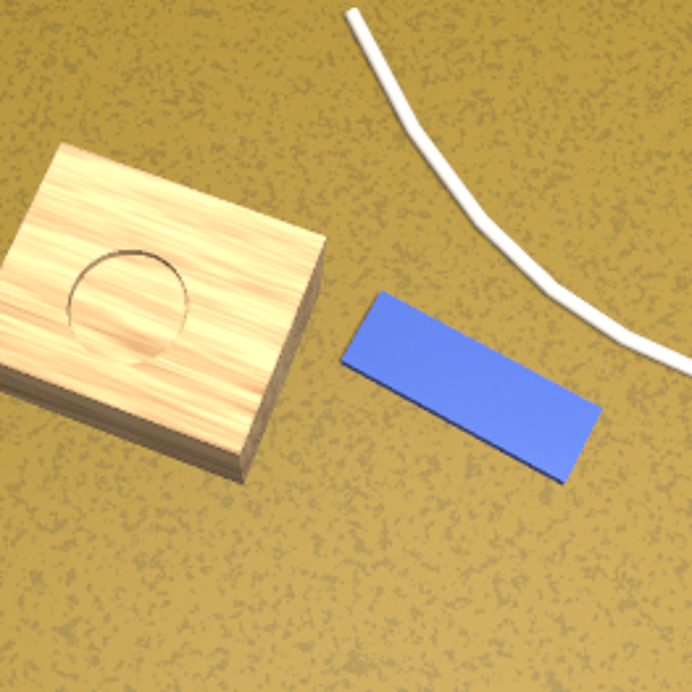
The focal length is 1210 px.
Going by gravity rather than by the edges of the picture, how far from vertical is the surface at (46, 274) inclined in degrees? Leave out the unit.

90

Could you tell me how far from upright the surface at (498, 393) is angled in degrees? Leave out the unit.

90

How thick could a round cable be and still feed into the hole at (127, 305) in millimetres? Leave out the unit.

28

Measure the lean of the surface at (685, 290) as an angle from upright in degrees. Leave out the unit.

90

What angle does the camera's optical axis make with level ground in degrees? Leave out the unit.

73

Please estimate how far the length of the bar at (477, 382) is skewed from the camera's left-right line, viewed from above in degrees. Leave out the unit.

29

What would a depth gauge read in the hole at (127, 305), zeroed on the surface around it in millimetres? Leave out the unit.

4

